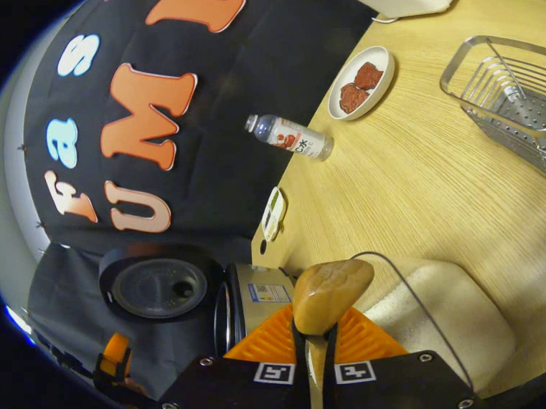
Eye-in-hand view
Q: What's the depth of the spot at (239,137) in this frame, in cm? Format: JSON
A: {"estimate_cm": 70.2}
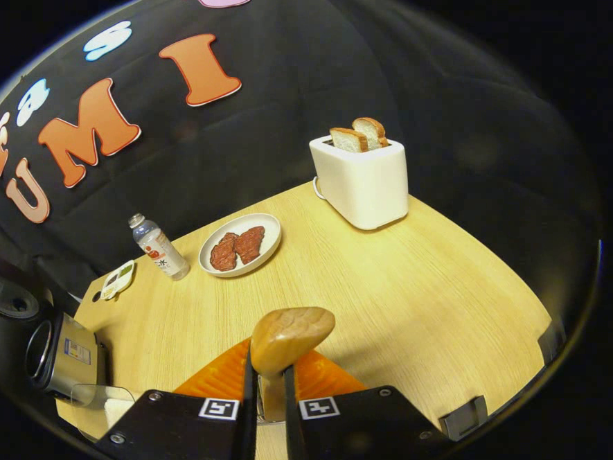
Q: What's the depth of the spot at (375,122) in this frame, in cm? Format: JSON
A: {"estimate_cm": 32.3}
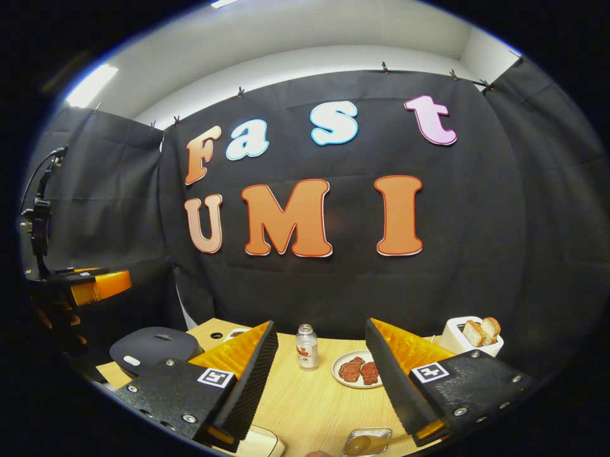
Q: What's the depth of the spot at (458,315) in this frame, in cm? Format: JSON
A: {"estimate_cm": 55.2}
